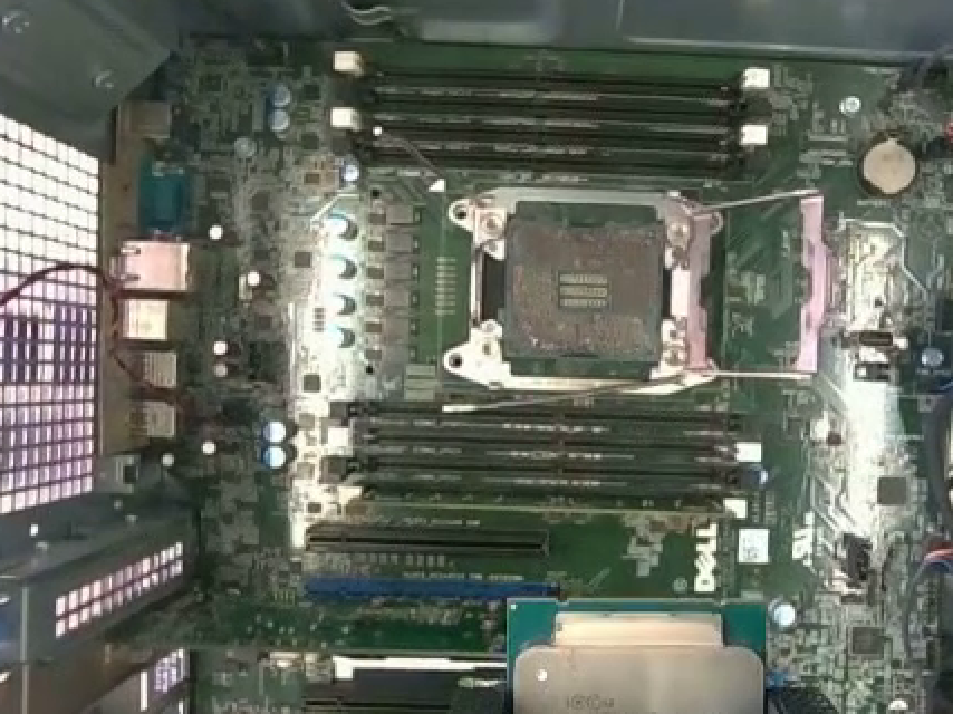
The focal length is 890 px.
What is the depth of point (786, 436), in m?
0.340
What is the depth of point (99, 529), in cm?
28.6
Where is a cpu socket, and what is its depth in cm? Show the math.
Pixel: (583, 282)
Edge pixels: (470, 285), (702, 296)
Size in the image = √((702 − 470)² + (296 − 285)²) = 232 px
Physical size ≈ 8.7 cm
Depth = focal length × physical size ÷ size in the image = 890 × 8.7 ÷ 232 = 33.4 cm
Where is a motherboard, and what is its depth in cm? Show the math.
Pixel: (570, 326)
Edge pixels: (137, 411), (918, 441)
Size in the image = √((918 − 137)² + (441 − 411)²) = 782 px
Physical size ≈ 29.2 cm
Depth = focal length × physical size ÷ size in the image = 890 × 29.2 ÷ 782 = 33.2 cm
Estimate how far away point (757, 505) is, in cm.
34.0
